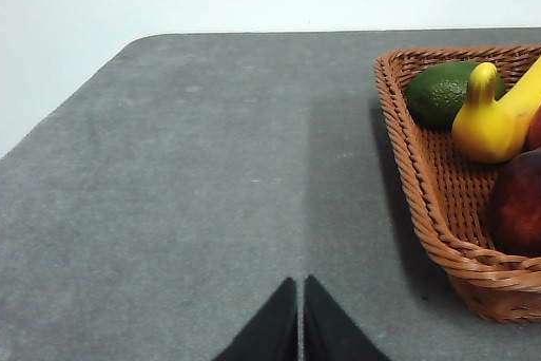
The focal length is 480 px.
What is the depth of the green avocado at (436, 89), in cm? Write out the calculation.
True span ≈ 5.6 cm
Endpoints: (422, 124), (448, 61)
Span in the image = √((448 − 422)² + (124 − 61)²) = 68 px
Depth = focal length × true span / span in the image = 480 × 5.6 / 68 = 39.5 cm
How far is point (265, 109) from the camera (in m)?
0.488
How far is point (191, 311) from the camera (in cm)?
26.6
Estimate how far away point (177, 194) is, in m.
0.362
